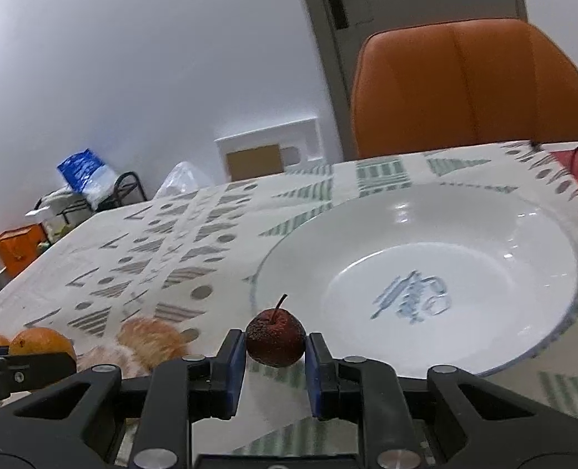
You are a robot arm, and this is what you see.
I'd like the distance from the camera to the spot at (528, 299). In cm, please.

22.0 centimeters

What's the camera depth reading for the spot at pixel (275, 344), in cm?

13.0 centimeters

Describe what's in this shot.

A black gripper is at a small dark red fruit-like item beside a big white dish on a patterned tabletop, with orange-toned round items at the left and a brown chair behind.

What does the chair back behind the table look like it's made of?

It looks like brown leather or something leather-like.

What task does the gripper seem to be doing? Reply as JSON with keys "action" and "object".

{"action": "picking or placing", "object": "small dark red round fruit-like item with a stem"}

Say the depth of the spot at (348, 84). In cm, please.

162.5 centimeters

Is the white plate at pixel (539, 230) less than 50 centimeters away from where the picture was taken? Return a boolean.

True

